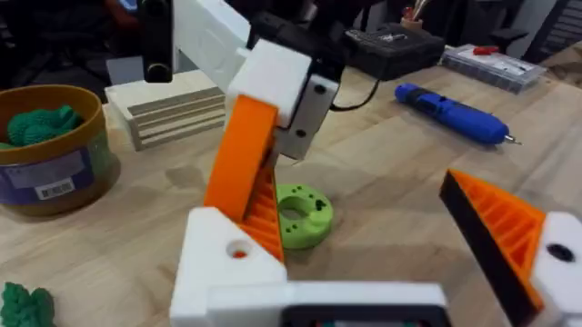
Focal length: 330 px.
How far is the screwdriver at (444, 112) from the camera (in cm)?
54.6
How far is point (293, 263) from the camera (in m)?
0.339
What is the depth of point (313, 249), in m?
0.356
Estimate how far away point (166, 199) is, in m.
0.398
